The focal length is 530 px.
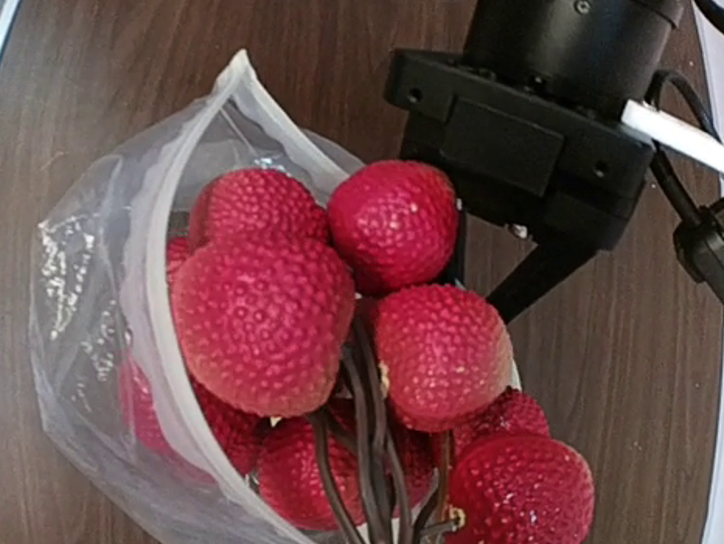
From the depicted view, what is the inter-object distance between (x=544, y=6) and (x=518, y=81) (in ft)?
0.070

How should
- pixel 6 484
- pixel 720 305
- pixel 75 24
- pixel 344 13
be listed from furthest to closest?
pixel 720 305 → pixel 344 13 → pixel 75 24 → pixel 6 484

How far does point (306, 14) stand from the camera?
0.362m

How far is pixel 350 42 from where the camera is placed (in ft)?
1.216

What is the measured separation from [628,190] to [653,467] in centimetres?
44.6

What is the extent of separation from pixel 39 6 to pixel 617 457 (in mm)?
596

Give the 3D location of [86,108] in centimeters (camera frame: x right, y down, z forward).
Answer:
(-18.2, -11.0, 30.5)

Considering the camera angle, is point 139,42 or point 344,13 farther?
point 344,13

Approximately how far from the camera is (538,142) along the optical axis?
0.356 feet

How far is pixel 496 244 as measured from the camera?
393 millimetres

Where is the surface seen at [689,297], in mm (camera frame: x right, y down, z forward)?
(334, 22, 468)

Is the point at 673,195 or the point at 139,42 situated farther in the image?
the point at 139,42

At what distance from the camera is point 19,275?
0.925 ft

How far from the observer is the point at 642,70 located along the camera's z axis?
12.2cm

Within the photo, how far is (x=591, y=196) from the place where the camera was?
0.370 feet

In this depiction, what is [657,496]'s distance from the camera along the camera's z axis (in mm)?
432

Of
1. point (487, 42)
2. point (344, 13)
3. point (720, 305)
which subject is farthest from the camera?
point (720, 305)

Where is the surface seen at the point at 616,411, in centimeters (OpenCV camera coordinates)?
(22.6, 12.2, 42.0)

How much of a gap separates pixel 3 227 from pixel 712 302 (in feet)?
2.100

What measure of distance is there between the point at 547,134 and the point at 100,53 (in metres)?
0.322

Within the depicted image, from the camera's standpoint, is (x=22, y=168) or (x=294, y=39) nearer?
(x=22, y=168)

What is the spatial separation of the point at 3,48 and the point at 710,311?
0.681m

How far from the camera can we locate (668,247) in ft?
1.517
